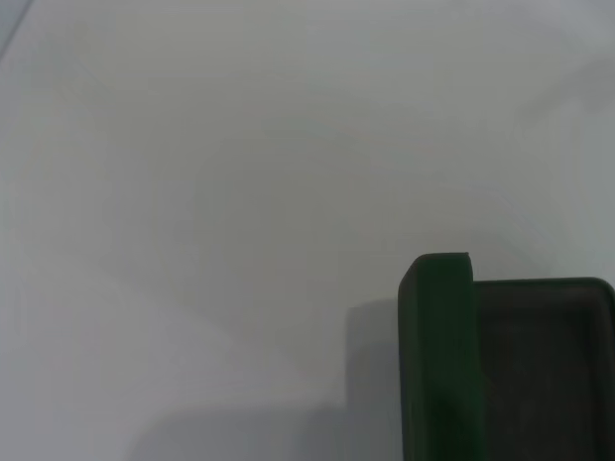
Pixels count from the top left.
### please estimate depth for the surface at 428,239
Approximately 279 millimetres

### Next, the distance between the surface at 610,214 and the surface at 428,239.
Approximately 77 millimetres

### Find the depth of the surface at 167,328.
Approximately 296 millimetres

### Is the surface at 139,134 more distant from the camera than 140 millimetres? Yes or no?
Yes

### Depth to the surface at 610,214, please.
Approximately 265 millimetres

